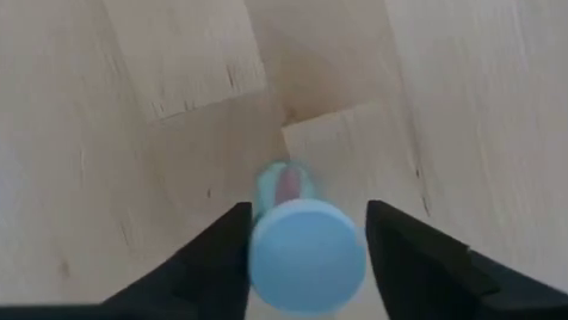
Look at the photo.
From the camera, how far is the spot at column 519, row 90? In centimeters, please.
Seen from the camera, the spot at column 519, row 90 lies at a depth of 14.0 centimeters.
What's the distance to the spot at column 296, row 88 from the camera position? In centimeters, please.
The estimated depth of the spot at column 296, row 88 from the camera is 13.8 centimeters.
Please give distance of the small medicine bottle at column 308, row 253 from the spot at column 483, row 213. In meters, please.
The straight-line distance between the small medicine bottle at column 308, row 253 and the spot at column 483, row 213 is 0.097 meters.
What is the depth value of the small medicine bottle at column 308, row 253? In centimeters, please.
The distance from the camera to the small medicine bottle at column 308, row 253 is 8.3 centimeters.
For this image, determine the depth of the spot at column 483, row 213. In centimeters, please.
The distance from the camera to the spot at column 483, row 213 is 14.9 centimeters.
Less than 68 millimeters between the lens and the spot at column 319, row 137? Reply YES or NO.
NO.
